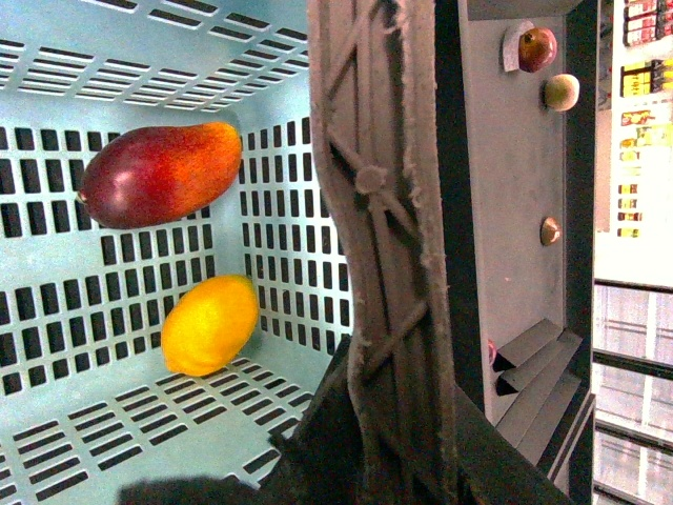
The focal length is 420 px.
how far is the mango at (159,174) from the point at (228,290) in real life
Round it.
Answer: 4 in
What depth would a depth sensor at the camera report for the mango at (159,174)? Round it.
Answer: 11 in
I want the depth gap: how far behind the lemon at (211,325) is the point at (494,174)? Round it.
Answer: 19 in
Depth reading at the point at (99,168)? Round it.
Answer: 10 in
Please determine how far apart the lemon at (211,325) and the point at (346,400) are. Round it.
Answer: 10 in
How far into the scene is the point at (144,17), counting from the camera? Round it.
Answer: 7 in
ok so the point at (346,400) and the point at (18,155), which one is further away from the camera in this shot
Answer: the point at (18,155)
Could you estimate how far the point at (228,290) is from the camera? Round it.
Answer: 13 in
